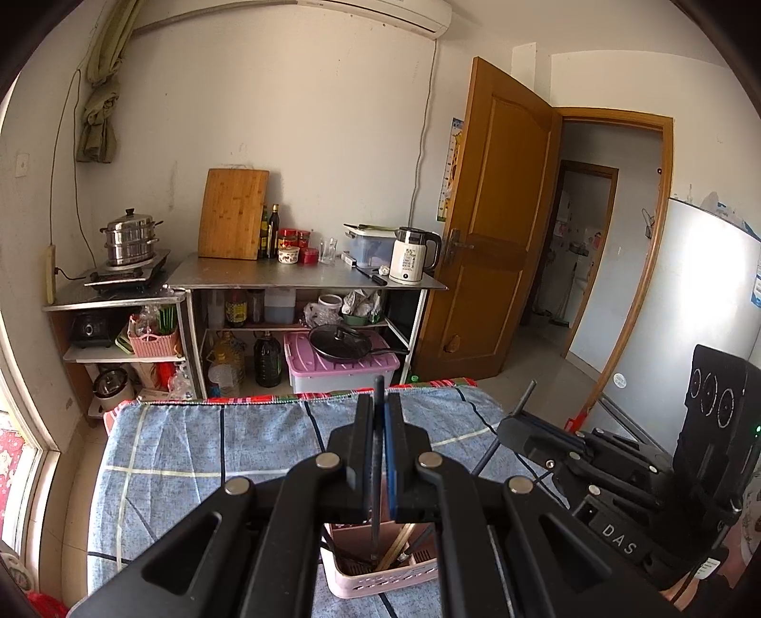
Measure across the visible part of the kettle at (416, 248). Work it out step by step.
True size ≈ 24.2 cm
Opposite edges: (411, 284), (420, 229)
Size in pixels = √((420 - 411)² + (284 - 229)²) = 56 px
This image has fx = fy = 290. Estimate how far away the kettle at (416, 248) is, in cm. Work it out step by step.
Distance from the camera = focal length · true size / size in pixels = 290 · 24.2 / 56 = 125.3 cm
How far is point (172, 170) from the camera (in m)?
1.009
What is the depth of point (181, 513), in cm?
26.5
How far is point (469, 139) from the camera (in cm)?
114.8
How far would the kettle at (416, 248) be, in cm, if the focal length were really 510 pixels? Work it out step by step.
Distance from the camera = focal length · true size / size in pixels = 510 · 24.2 / 56 = 220.4 cm
